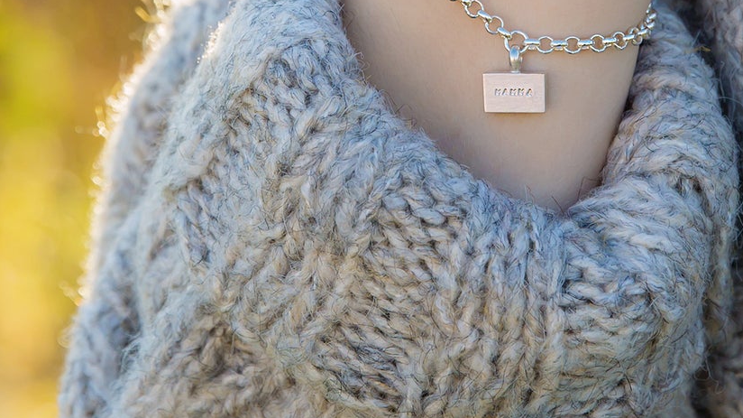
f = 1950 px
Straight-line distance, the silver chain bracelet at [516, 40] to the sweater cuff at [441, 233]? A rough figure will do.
Straight line: 48 millimetres.
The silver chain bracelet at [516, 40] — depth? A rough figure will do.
Its depth is about 420 millimetres.
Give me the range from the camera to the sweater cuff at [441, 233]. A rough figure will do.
That's 399 millimetres.
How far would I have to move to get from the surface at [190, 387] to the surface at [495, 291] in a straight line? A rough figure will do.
It's about 83 millimetres.
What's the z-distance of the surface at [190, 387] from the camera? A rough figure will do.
Its depth is about 435 millimetres.
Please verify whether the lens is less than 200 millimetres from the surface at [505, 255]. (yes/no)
no
